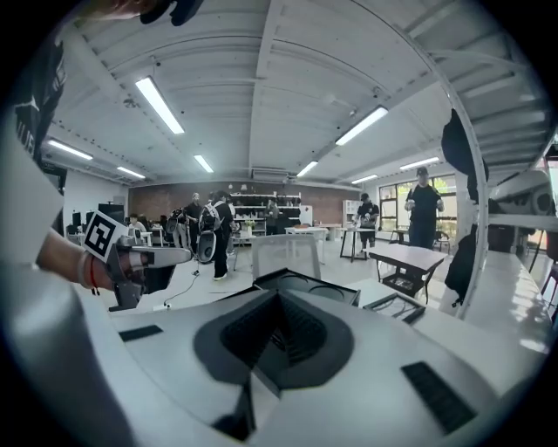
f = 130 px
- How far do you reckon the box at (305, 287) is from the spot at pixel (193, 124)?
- About 3.30 m, straight-line.
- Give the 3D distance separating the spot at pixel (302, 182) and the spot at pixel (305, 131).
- Close to 2.45 m.
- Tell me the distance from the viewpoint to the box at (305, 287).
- Depth: 0.32 m.
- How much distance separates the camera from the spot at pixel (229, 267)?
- 2.61 m from the camera.
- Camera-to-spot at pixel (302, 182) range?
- It's about 4.92 m away.
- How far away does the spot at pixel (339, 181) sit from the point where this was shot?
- Its depth is about 4.95 m.
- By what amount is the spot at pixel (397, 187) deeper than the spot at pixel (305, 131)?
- It's 1.66 m deeper.
